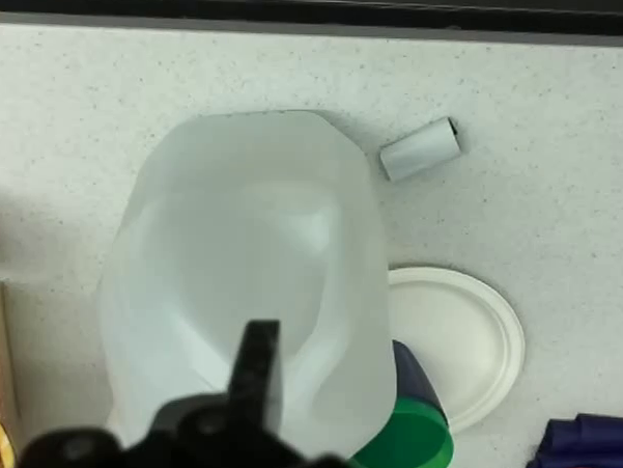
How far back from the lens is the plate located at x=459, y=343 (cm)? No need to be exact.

62 cm.

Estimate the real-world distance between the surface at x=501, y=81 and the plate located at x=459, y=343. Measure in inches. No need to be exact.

9 in.

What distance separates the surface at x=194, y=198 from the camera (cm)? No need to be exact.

40 cm.

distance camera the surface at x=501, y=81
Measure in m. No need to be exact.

0.51 m.

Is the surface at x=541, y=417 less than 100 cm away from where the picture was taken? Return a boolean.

True

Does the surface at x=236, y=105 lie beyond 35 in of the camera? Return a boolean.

False

